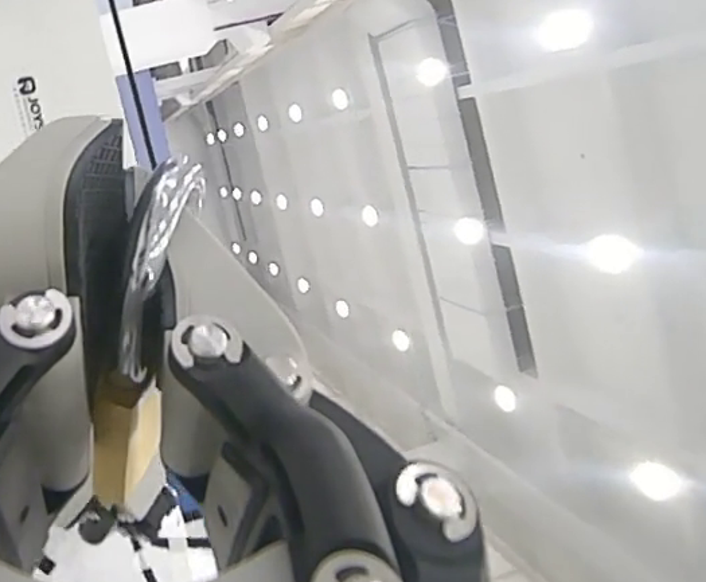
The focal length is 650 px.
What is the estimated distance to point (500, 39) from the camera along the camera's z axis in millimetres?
4982

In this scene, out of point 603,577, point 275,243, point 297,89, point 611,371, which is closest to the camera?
point 611,371

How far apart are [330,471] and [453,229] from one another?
19.777ft

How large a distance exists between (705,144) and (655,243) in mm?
699

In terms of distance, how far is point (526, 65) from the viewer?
4904 millimetres

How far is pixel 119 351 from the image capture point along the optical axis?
0.376ft

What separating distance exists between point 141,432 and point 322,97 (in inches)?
274.78

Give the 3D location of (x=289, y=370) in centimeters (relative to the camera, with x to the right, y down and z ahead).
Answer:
(-0.9, 1.2, 10.0)

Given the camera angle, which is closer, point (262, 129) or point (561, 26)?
point (561, 26)

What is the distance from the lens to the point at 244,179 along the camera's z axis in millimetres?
7793

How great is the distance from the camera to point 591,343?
5.323m

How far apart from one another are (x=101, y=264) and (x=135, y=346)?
0.017 meters

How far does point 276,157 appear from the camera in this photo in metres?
7.730

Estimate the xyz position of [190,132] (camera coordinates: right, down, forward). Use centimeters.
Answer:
(-185.4, -187.4, 748.0)

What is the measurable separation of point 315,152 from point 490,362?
272.2 cm

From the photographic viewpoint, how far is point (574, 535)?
5995 mm

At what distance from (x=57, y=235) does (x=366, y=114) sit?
6525 millimetres

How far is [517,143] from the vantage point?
17.047 feet

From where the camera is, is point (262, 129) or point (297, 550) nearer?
point (297, 550)

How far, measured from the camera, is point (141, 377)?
0.391ft

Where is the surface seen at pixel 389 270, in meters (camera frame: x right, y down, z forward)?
(0.347, -0.211, 6.926)

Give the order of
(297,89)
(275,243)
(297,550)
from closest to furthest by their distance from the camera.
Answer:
1. (297,550)
2. (297,89)
3. (275,243)

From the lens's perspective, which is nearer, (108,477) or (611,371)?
(108,477)
